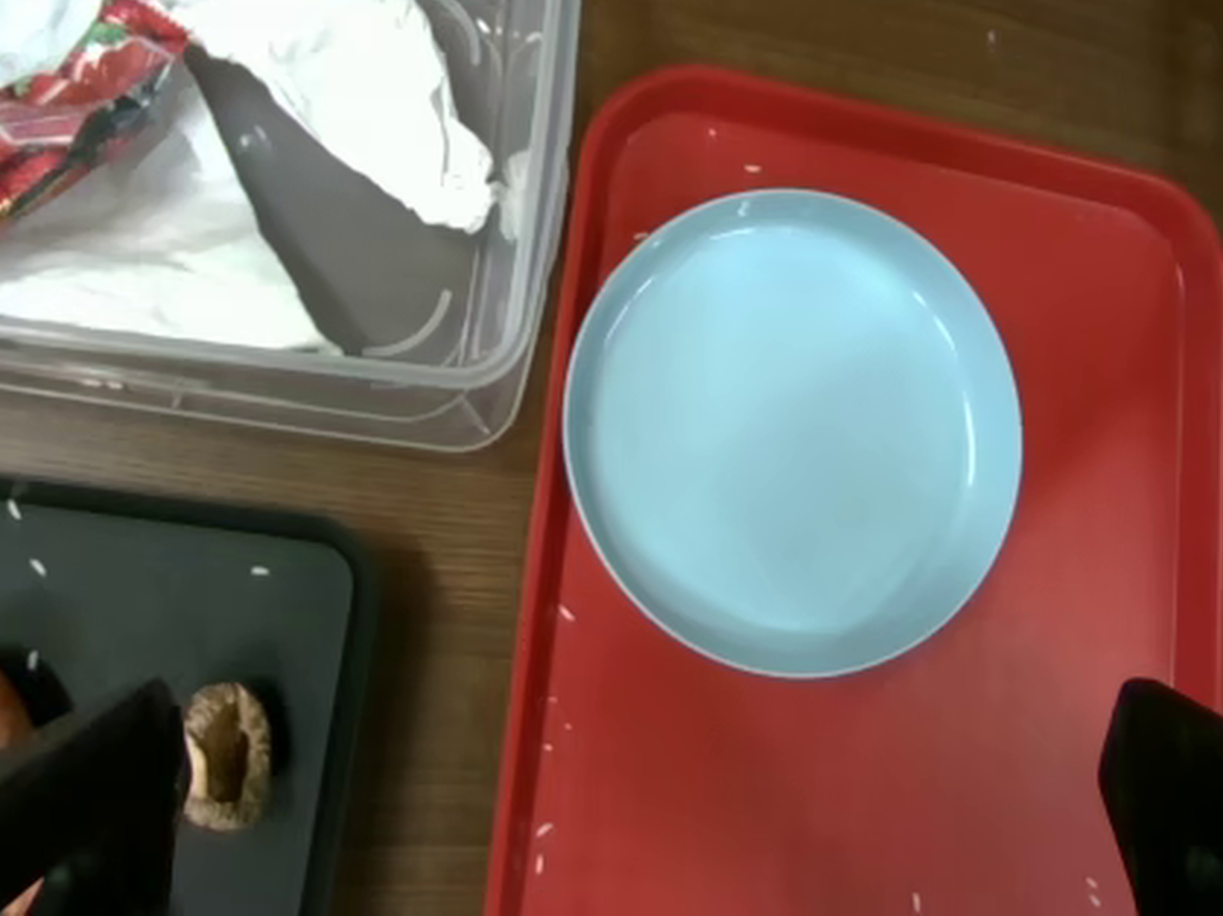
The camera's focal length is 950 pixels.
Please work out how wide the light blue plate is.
18.0 cm
